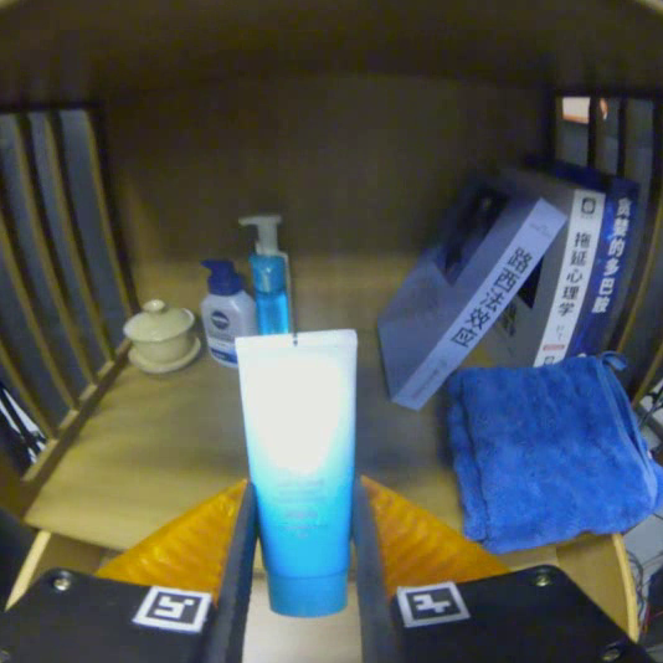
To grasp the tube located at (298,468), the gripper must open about 36 millimeters.
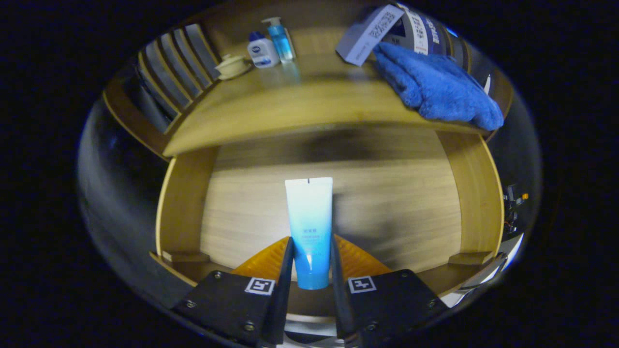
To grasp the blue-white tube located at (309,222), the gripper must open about 35 millimeters.
